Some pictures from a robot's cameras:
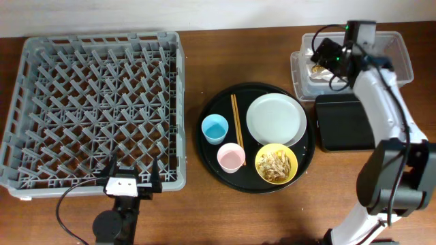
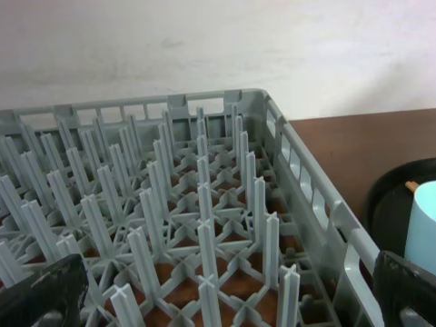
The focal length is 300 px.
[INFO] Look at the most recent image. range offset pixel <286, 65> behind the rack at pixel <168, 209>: 18.7 centimetres
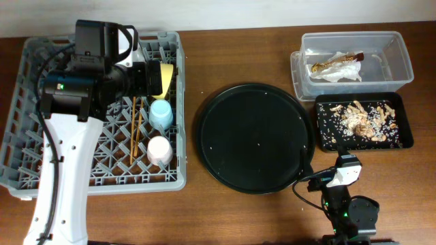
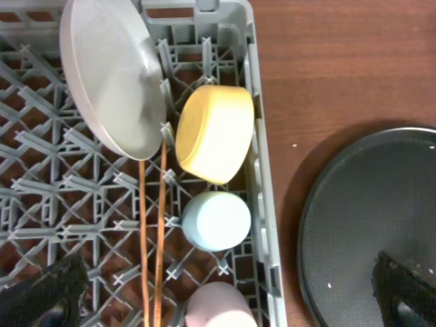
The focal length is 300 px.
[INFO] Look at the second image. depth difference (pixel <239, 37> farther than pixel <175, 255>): 23.5 centimetres
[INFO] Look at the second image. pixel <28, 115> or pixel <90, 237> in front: pixel <90, 237>
